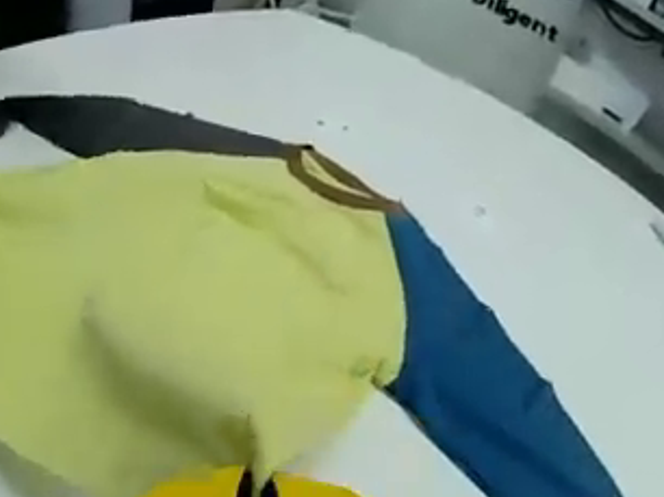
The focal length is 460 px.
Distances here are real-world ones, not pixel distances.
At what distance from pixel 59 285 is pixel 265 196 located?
197mm

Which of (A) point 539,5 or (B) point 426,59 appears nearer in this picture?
(A) point 539,5

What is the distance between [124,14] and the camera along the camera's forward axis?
1.896m

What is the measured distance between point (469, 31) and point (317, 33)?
6.004 feet

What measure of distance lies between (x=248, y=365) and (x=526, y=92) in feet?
8.611

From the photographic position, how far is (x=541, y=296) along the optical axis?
0.435 m

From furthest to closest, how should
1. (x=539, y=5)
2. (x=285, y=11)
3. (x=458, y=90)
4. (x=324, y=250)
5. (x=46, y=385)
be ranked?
(x=539, y=5), (x=285, y=11), (x=458, y=90), (x=324, y=250), (x=46, y=385)

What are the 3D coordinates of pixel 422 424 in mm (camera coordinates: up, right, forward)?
(-112, 62, 280)

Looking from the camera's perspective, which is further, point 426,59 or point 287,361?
point 426,59

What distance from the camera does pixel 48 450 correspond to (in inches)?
6.52

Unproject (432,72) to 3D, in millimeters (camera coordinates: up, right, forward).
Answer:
(392, 241, 973)

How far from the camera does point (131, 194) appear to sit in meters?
0.334

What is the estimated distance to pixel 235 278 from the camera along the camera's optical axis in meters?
0.305

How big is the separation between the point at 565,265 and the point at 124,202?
47.5cm

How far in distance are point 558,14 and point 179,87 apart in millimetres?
2390

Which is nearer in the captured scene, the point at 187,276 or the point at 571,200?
the point at 187,276

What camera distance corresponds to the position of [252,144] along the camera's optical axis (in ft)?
1.565

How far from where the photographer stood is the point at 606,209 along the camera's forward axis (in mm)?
706

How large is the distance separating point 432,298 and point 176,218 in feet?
0.706

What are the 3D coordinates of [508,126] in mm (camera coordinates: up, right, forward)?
(235, 356, 838)

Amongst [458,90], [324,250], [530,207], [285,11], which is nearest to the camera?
[324,250]

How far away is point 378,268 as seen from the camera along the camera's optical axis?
37.5cm

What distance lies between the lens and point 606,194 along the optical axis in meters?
0.773
